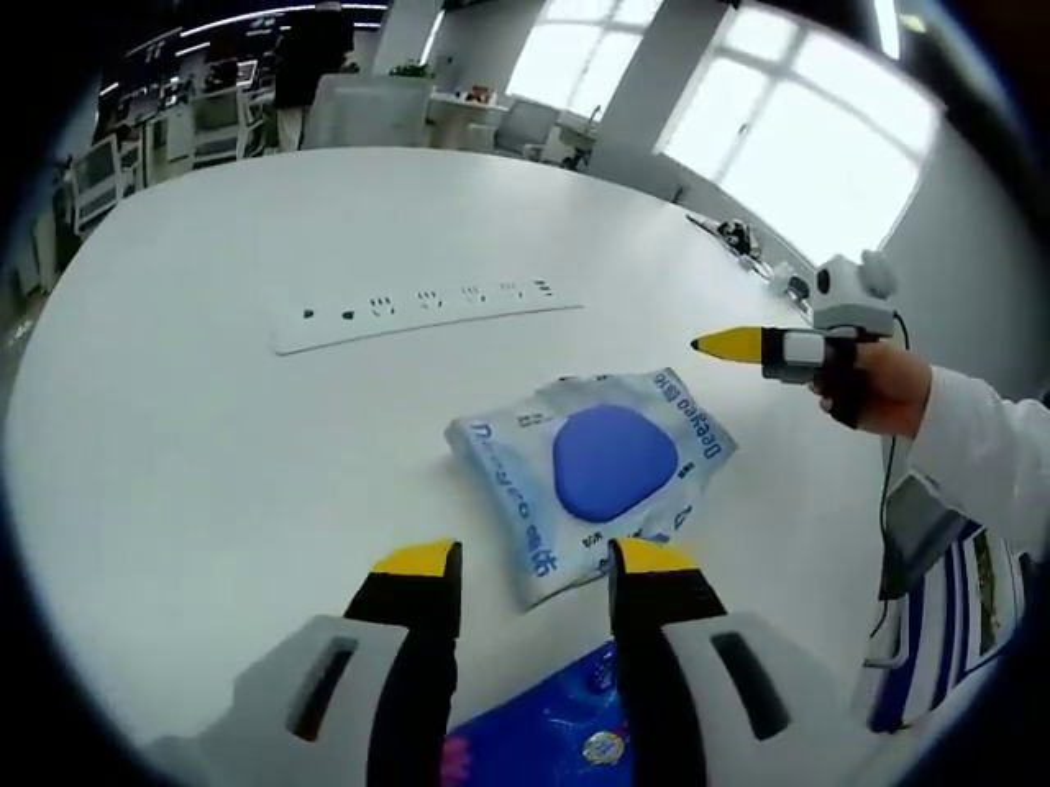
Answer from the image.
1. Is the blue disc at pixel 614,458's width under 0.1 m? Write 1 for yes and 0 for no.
1
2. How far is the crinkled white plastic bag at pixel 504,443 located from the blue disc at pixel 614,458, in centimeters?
7.7 cm.
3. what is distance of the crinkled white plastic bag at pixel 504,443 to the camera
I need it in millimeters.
193 mm.
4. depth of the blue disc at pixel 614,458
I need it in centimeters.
22.3 cm.
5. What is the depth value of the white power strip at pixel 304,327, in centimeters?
21.4 cm.
